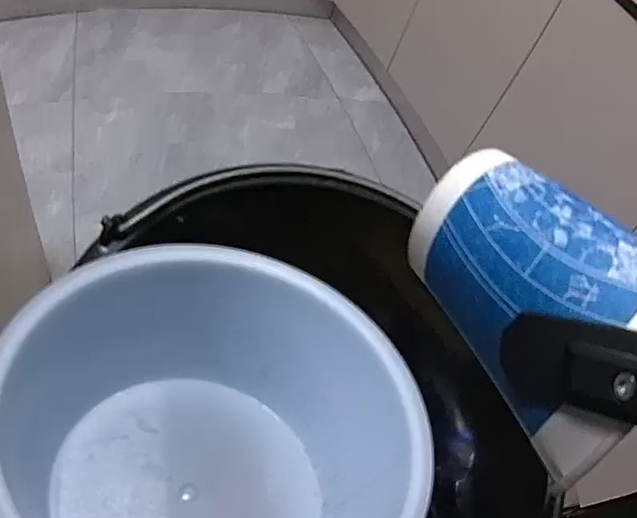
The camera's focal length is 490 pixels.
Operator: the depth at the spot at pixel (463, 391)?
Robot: About 26.7 cm
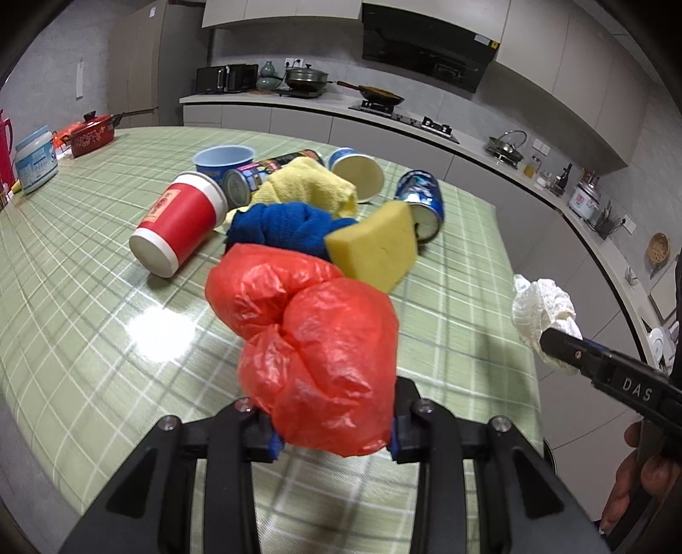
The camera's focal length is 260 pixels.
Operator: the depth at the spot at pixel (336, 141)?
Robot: About 146.3 cm
